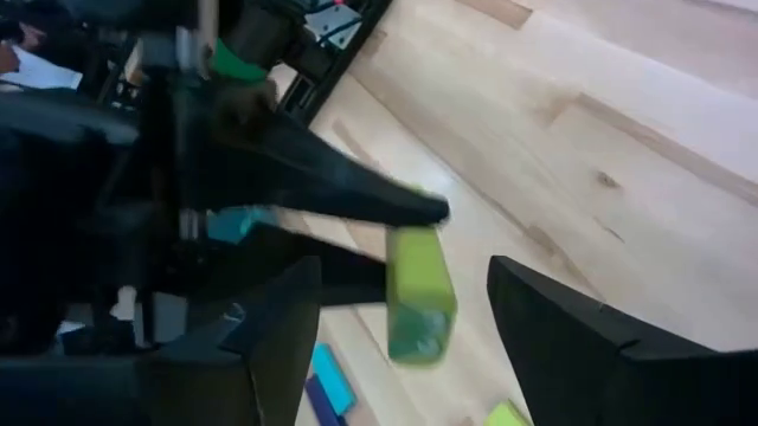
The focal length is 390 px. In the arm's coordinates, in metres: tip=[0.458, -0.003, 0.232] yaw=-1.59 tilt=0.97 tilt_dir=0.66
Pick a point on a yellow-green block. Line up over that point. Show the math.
Yellow-green block: pixel (422, 303)
Spot straight below the gripper: (413, 276)
Gap right in the picture ≈ 0.010 m
Gap up in the picture ≈ -0.010 m
Picture right, in the arm's axes = (cos(yaw), sin(yaw)) = (cos(-1.59), sin(-1.59)) = (-0.019, -1.000)
Picture up, in the arm's axes = (-sin(yaw), cos(yaw)) = (1.000, -0.019)
Move = gap right × picture right + gap up × picture up = 0.010 × (-0.019, -1.000) + (-0.010) × (1.000, -0.019) = (-0.010, -0.010) m
Goal = tip + move = (0.458, -0.003) + (-0.010, -0.010) = (0.448, -0.013) m
Length of the move = √((-0.010)² + (-0.010)²) = 0.014 m
Lined up before the move (within 0.02 m)? 0.014 < 0.02, so yes
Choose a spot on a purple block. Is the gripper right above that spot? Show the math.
Purple block: pixel (316, 398)
Spot straight below the gripper: (413, 276)
Gap right in the picture ≈ -0.302 m
Gap up in the picture ≈ -0.075 m
Picture right, in the arm's axes = (cos(yaw), sin(yaw)) = (cos(-1.59), sin(-1.59)) = (-0.019, -1.000)
Picture up, in the arm's axes = (-sin(yaw), cos(yaw)) = (1.000, -0.019)
Move = gap right × picture right + gap up × picture up = -0.302 × (-0.019, -1.000) + (-0.075) × (1.000, -0.019) = (-0.069, 0.303) m
Goal = tip + move = (0.458, -0.003) + (-0.069, 0.303) = (0.389, 0.300) m
Length of the move = √((-0.069)² + 0.303²) = 0.311 m
Lined up (within 0.02 m)? 0.311 ≥ 0.02, so no
